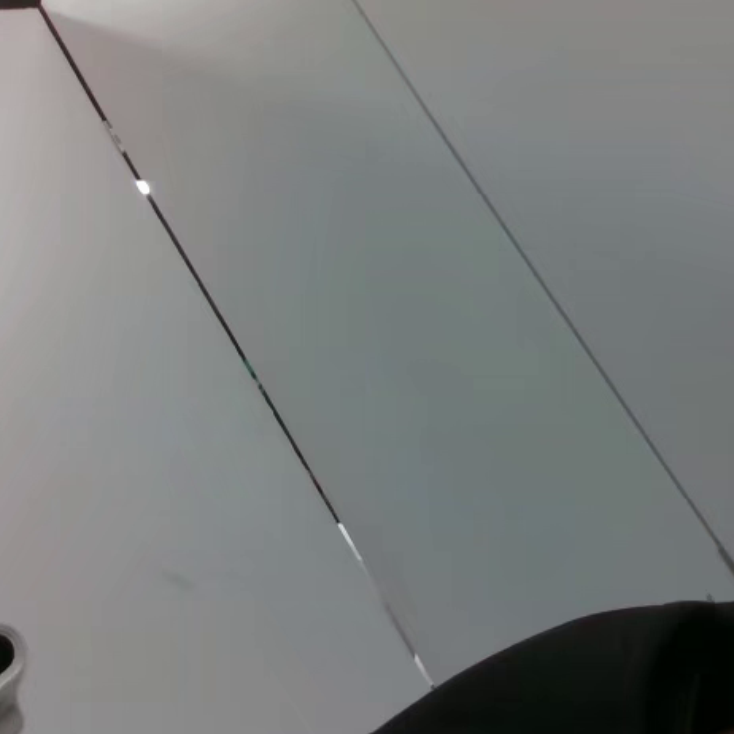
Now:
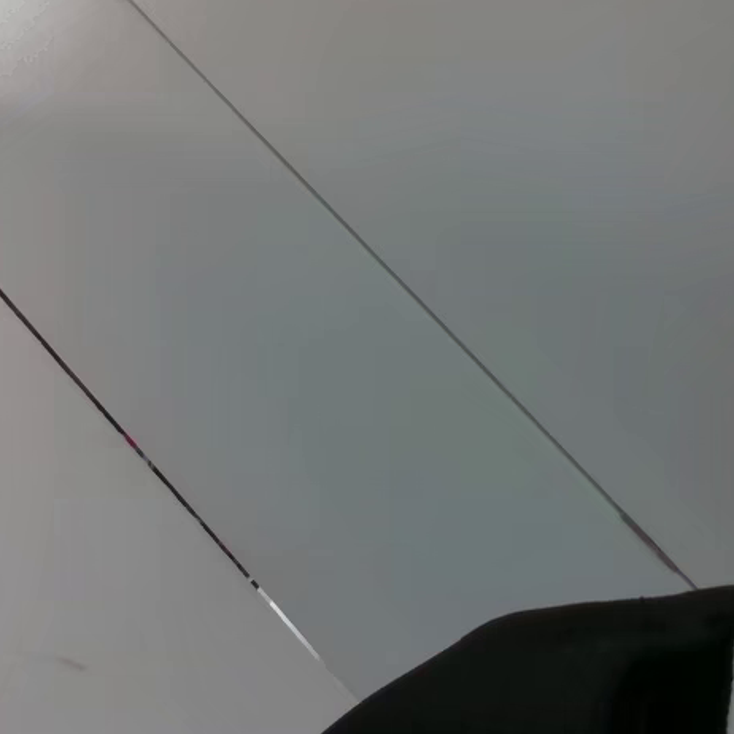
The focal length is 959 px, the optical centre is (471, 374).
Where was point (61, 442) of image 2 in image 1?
[199, 375]
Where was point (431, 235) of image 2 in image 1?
[581, 248]
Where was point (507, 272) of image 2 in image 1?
[648, 295]
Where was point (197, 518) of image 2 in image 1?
[307, 469]
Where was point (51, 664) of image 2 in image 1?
[157, 575]
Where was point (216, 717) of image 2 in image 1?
[293, 654]
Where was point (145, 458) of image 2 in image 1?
[272, 407]
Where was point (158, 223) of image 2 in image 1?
[328, 193]
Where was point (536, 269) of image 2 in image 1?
[676, 297]
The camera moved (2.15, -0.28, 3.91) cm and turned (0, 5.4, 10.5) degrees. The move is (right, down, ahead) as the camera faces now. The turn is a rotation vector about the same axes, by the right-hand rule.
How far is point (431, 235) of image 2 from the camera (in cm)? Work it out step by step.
Same point in image 1: (581, 248)
Lens distortion: small
Corrected for the turn = (581, 248) rotated by (0, -5.4, -10.5) degrees = (466, 239)
Parallax in x = 466 − 431 = 35 px
Pixels from centre = 466 − 471 = -5 px
Depth = (focal length × move right − pixels from centre × move ahead) ÷ parallax = (959 × 2.15 − (-5) × 3.91) ÷ 35 = (2061.85 − (-19.55)) ÷ 35 = 2081.4 ÷ 35 = 59.5 cm
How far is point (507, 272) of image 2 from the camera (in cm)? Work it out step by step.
Same point in image 1: (648, 295)
Lens distortion: small
Corrected for the turn = (648, 295) rotated by (0, -5.4, -10.5) degrees = (539, 274)
Parallax in x = 539 − 507 = 32 px
Pixels from centre = 539 − 471 = 68 px
Depth = (focal length × move right − pixels from centre × move ahead) ÷ parallax = (959 × 2.15 − 68 × 3.91) ÷ 32 = (2061.85 − 265.88) ÷ 32 = 1795.97 ÷ 32 = 56.1 cm
